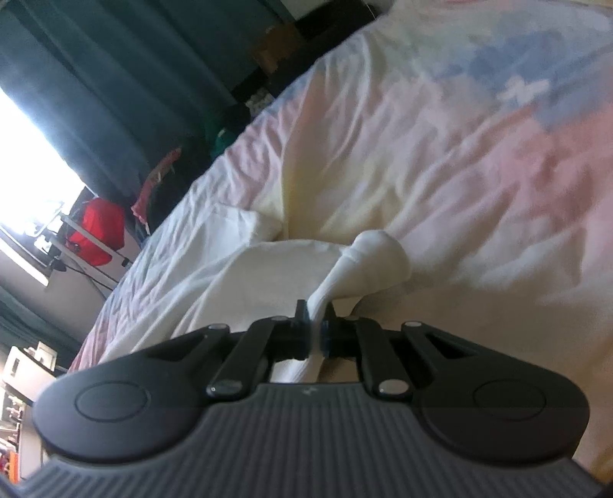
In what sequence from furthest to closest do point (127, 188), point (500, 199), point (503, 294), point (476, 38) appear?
point (127, 188) → point (476, 38) → point (500, 199) → point (503, 294)

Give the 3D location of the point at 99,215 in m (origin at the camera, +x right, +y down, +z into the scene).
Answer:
(-1.061, -0.147, 1.127)

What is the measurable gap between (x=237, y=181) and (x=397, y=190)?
0.313 meters

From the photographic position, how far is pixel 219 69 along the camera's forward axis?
55.23 inches

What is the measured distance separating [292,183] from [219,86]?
1.476 meters

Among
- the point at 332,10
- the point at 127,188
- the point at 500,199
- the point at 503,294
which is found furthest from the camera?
the point at 127,188

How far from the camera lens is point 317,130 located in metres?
0.416

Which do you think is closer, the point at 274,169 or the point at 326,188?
the point at 326,188

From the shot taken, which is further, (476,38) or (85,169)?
(85,169)

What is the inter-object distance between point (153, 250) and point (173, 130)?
3.886ft

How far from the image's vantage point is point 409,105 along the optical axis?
12.74 inches

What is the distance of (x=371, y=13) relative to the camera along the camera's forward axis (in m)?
1.041

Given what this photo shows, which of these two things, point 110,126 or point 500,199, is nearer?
point 500,199

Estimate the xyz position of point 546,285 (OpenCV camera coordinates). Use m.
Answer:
(0.148, 0.026, 0.135)

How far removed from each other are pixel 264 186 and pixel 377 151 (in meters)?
0.185

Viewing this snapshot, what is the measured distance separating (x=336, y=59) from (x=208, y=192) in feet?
1.363

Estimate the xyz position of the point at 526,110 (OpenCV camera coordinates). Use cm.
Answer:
(21.5, -13.5, 20.3)

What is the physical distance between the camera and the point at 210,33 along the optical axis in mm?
1280

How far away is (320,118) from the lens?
17.02 inches

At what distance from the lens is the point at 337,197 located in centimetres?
31.5

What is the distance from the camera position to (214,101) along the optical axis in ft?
4.817

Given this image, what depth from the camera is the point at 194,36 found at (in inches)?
49.06

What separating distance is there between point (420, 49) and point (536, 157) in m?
0.345
